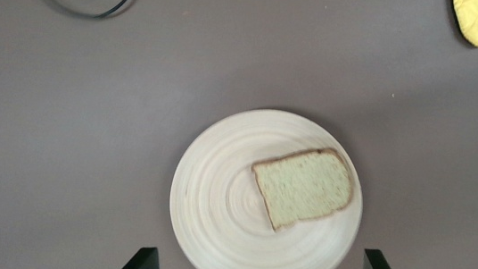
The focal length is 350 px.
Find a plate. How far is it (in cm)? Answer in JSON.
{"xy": [225, 235], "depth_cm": 56.9}
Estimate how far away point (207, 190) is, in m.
0.551
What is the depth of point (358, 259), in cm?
60.9
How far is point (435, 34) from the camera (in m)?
0.560
